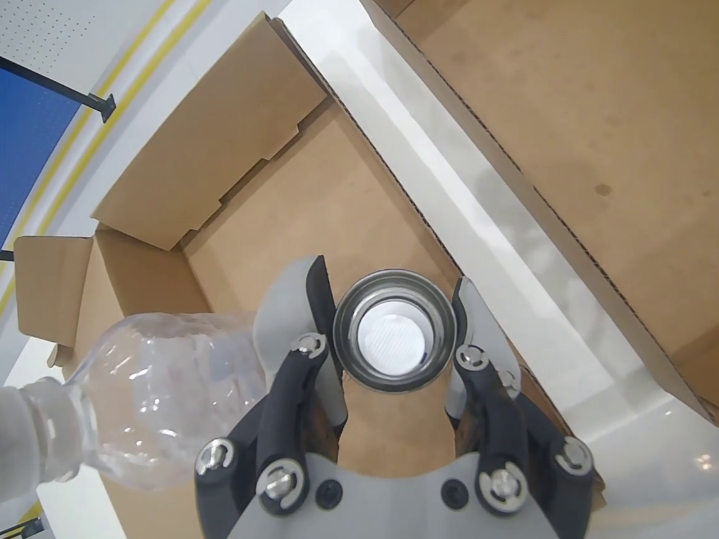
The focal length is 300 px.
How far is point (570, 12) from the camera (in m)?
0.183
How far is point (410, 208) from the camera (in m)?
0.213
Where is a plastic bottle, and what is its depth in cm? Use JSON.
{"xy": [162, 385], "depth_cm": 9.6}
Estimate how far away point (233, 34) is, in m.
1.360
